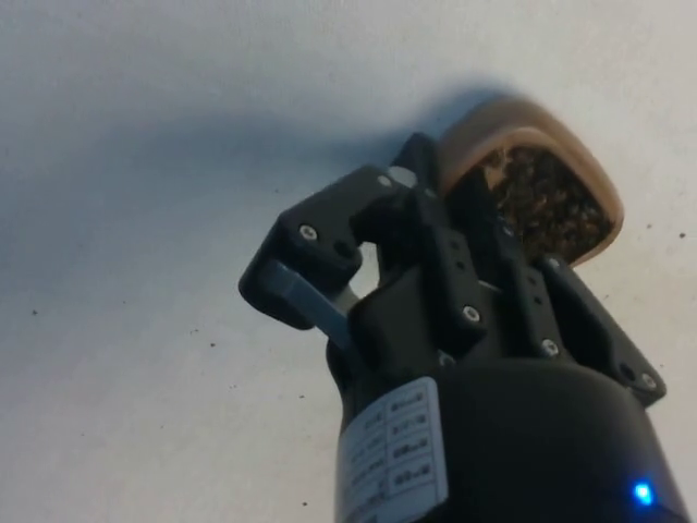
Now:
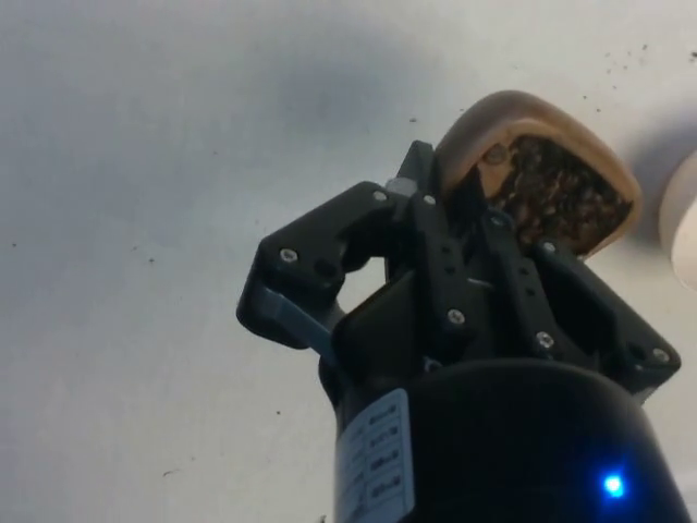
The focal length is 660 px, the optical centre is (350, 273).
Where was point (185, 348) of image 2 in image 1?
[220, 436]
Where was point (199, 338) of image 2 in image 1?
[241, 428]
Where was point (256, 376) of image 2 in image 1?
[293, 468]
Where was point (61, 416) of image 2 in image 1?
[42, 493]
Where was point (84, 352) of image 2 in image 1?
[92, 432]
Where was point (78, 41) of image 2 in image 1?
[205, 87]
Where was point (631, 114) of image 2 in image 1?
out of view
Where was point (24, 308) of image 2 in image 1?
[28, 383]
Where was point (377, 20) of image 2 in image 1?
[602, 119]
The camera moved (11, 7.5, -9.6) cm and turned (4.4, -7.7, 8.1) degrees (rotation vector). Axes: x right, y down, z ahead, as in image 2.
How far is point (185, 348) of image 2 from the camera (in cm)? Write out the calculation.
In image 1: (220, 436)
Lens distortion: small
With the camera's turn undone = (220, 436) rotated by (-4.4, 7.7, -8.1) degrees = (336, 499)
Disparity in x = 336 - 185 = 151 px
Pixels from centre = 336 - 350 = -14 px
Depth = (focal length * move right - pixels from centre * move ahead) / disparity = (660 * 11 - (-14) * (-9.6)) / 151 = (7260 - 134.4) / 151 = 7125.6 / 151 = 47.2 cm
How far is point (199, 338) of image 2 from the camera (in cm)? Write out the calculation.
In image 1: (241, 428)
Lens distortion: small
With the camera's turn undone = (241, 428) rotated by (-4.4, 7.7, -8.1) degrees = (356, 488)
Disparity in x = 356 - 199 = 157 px
Pixels from centre = 356 - 350 = 6 px
Depth = (focal length * move right - pixels from centre * move ahead) / disparity = (660 * 11 - 6 * (-9.6)) / 157 = (7260 - (-57.6)) / 157 = 7317.6 / 157 = 46.6 cm
